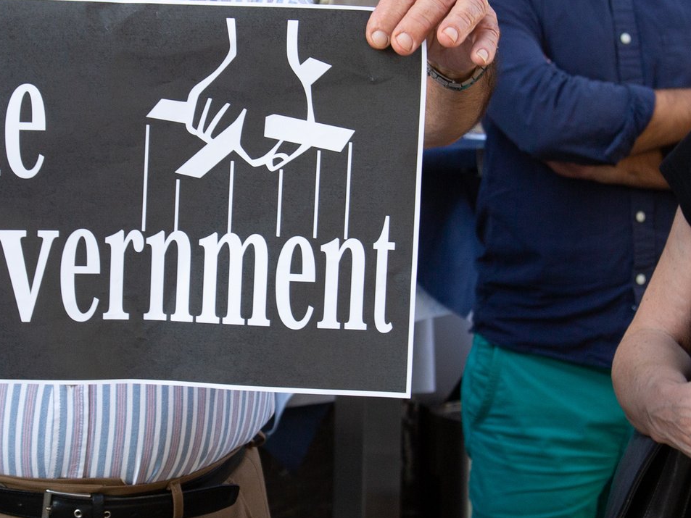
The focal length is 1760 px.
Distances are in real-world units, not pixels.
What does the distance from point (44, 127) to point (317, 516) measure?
2.27 metres

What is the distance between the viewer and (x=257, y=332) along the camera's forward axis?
2.19m

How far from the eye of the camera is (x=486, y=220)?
3.70 m

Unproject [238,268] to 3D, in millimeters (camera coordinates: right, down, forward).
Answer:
(-132, 12, 2191)

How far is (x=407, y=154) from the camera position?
219 cm

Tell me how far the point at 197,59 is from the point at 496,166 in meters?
1.54

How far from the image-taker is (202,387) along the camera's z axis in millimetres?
2276

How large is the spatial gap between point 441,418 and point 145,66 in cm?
246

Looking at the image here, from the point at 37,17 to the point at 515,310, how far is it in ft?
5.27

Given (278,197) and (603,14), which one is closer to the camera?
(278,197)

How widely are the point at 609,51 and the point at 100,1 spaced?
1.62 metres

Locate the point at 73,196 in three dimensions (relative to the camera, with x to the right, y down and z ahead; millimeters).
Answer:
(-335, -77, 2187)

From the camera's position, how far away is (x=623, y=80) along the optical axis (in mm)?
3540

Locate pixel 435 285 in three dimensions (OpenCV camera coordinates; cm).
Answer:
(20, 6, 399)

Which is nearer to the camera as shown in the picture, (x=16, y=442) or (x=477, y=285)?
(x=16, y=442)

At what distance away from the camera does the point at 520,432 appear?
3514 millimetres

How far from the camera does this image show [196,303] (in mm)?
2186

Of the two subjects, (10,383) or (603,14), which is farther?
(603,14)

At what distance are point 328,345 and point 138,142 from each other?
13.6 inches

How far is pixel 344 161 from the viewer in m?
2.19

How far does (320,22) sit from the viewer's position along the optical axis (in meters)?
2.17
